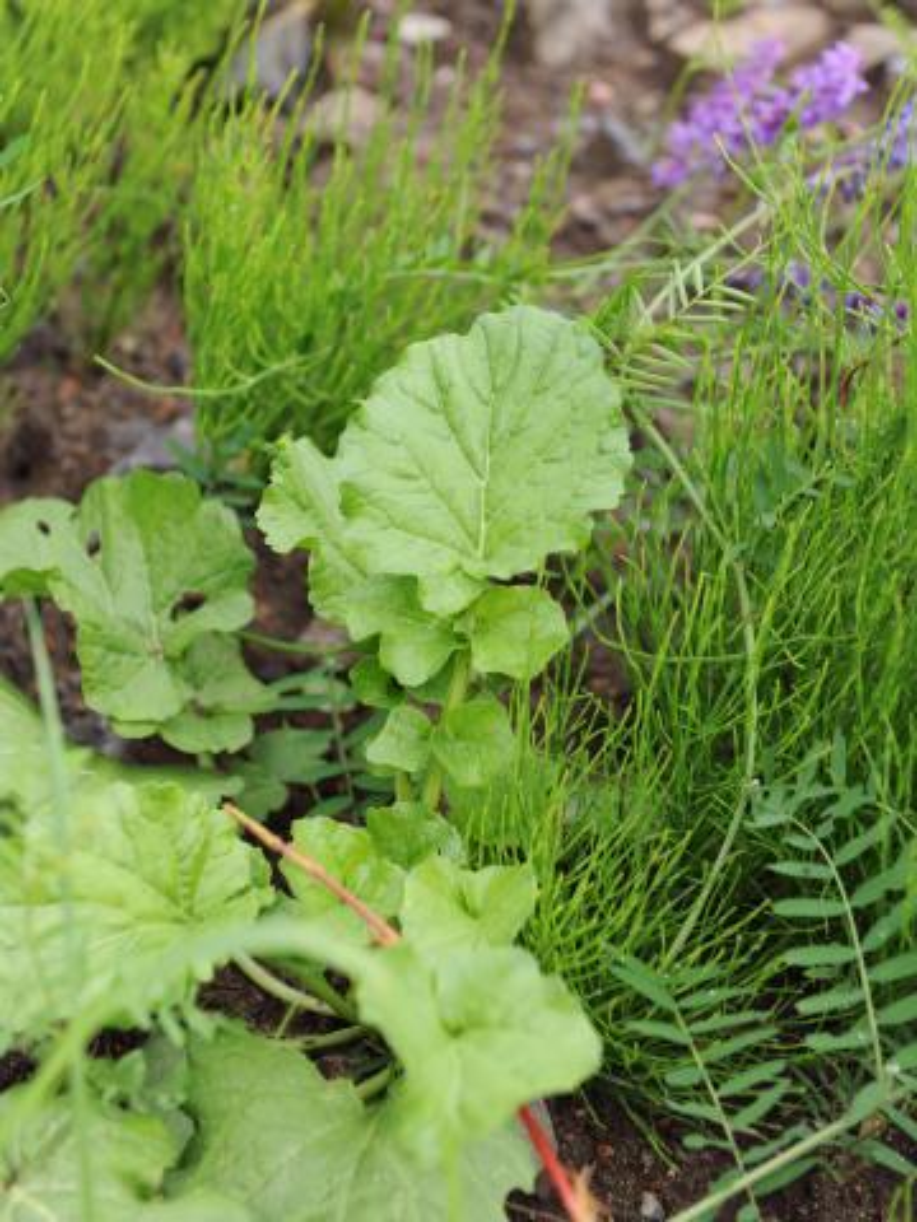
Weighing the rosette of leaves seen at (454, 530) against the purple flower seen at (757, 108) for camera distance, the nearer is the rosette of leaves.
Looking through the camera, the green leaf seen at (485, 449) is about 69.5 cm away.
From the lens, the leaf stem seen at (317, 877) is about 61.8 cm away.
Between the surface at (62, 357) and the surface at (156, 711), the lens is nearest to the surface at (156, 711).
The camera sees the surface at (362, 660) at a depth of 70.8 cm.
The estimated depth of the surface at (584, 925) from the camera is 65.7 cm.
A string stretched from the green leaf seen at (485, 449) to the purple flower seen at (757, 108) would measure 25.1 cm.
